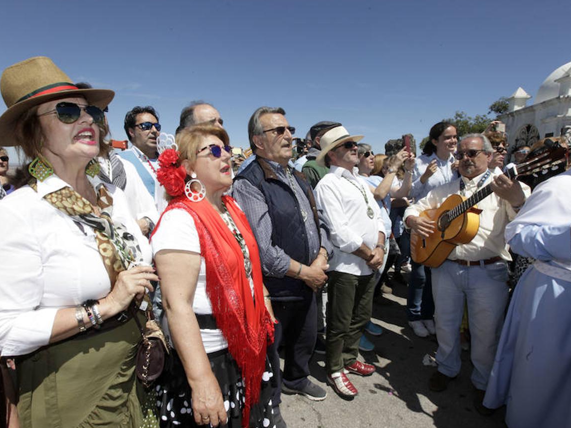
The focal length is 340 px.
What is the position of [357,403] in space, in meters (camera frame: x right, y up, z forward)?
(0.69, -1.83, 3.25)

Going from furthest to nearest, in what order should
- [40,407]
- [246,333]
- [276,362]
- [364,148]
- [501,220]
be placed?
[364,148], [501,220], [276,362], [246,333], [40,407]

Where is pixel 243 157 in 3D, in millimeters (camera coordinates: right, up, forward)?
(-962, 1268, 7571)

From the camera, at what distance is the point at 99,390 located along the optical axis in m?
1.44

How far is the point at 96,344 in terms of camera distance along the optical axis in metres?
1.41

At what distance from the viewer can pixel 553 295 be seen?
97.4 inches

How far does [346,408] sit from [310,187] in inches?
83.5

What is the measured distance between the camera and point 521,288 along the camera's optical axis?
2.79 metres

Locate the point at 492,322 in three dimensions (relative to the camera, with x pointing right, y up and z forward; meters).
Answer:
(1.89, -1.00, 3.15)

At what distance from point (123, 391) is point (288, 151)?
2079 millimetres

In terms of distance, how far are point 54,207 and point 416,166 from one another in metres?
4.69

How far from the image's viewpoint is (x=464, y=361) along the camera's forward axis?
13.1 ft

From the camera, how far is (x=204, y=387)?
5.02ft

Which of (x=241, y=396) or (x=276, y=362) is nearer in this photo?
(x=241, y=396)

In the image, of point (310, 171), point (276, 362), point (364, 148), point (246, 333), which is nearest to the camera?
point (246, 333)

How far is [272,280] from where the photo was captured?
273cm

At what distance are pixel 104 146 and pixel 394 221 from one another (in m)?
5.31

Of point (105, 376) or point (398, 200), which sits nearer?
point (105, 376)

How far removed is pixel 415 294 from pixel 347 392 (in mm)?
2020

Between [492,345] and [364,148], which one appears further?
[364,148]

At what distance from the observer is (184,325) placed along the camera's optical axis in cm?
152

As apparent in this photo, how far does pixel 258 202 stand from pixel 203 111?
135 centimetres

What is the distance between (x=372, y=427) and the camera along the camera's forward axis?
2.94 meters
